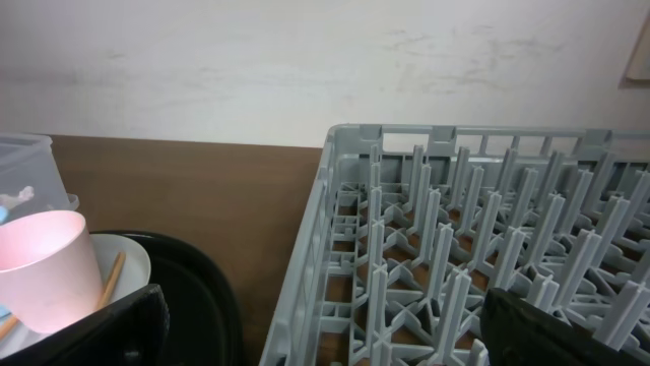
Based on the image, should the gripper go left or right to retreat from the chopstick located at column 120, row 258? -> right
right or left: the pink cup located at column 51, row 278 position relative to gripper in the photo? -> left
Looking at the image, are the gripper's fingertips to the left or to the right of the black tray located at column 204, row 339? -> right
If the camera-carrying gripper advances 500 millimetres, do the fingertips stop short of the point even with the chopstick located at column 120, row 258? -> No
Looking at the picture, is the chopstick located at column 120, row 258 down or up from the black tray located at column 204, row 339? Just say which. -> up
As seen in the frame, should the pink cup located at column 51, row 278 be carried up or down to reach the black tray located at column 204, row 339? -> down
